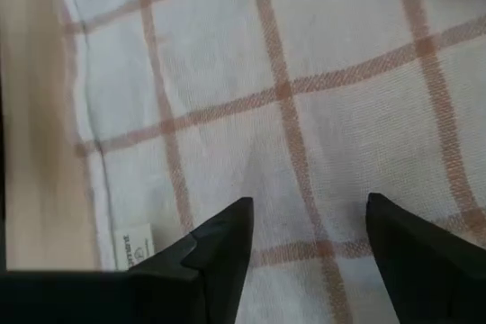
Operator: Straight-line distance, gripper fingertips to the white label? Use cm. Number only.
Robot: 8.4
Operator: Please estimate how far the cloth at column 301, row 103 lies ahead of the gripper tips along its pointing axis. Use cm. Number only.
Robot: 1.8
Operator: In its own camera frame, must the tool tip rise or drop to point straight at the cloth?
Robot: up
